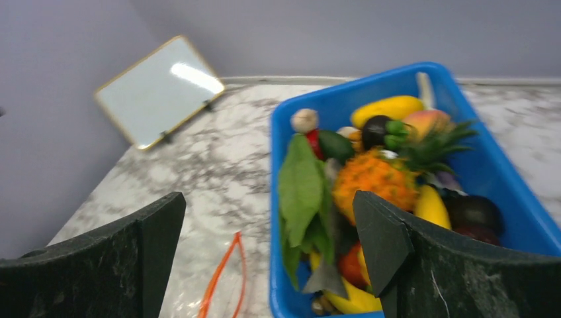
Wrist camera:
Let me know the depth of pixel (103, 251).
Around 0.080 m.
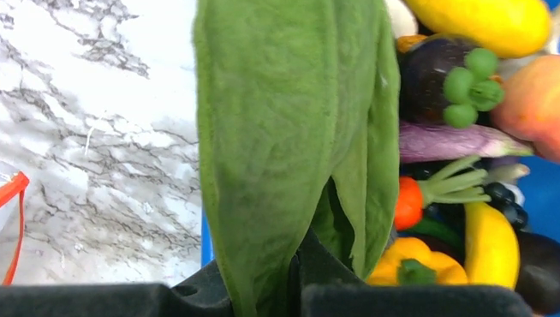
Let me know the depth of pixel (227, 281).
Around 0.077 m.
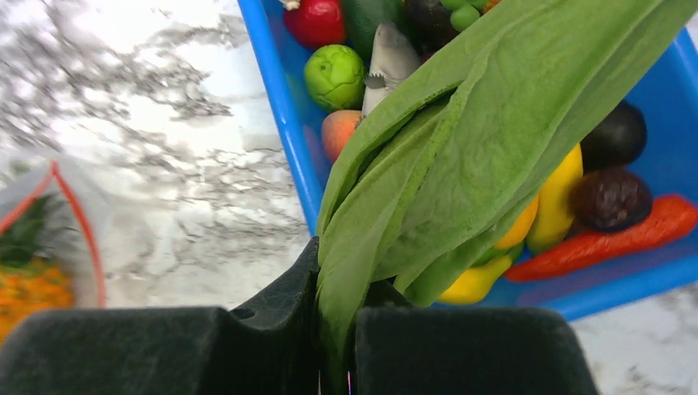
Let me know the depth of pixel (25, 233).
Around 0.351 m.
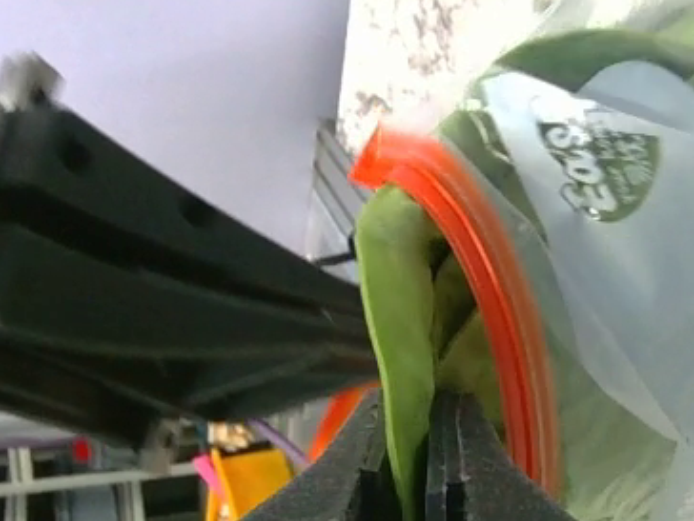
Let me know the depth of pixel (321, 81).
Around 0.776 m.
